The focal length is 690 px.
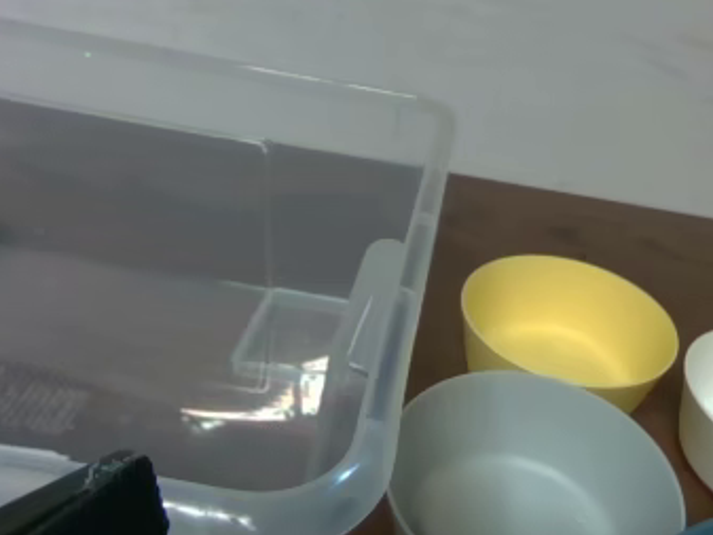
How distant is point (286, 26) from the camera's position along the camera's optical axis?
55.1 cm

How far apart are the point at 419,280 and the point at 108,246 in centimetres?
25.3

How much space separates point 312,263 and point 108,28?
0.31m

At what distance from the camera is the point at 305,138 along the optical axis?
1.181ft

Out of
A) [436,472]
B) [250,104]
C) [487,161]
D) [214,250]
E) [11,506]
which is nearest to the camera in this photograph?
[11,506]

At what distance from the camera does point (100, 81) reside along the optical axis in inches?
14.46

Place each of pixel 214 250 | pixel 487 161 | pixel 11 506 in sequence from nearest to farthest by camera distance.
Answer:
pixel 11 506 < pixel 214 250 < pixel 487 161

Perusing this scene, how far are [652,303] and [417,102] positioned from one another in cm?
17.1

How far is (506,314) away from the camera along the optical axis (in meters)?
0.40

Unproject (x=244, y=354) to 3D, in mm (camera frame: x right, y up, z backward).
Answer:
(-55, -44, -366)

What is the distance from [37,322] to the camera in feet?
1.24

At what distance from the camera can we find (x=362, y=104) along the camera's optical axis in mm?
348

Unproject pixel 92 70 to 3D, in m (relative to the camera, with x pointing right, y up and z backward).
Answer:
(-0.128, 0.097, -0.365)

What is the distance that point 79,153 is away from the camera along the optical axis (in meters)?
0.39

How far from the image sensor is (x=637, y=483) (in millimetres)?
269

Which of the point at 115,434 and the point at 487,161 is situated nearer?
the point at 115,434

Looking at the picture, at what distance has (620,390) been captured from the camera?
1.031 ft

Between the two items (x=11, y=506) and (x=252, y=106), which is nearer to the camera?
(x=11, y=506)

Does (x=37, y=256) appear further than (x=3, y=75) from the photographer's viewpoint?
Yes

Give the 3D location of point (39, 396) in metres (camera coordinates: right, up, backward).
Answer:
(-0.139, -0.058, -0.336)

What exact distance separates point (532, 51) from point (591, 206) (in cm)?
13.9

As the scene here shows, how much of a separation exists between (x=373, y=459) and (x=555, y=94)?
45.7cm

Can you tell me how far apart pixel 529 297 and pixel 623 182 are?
0.22m
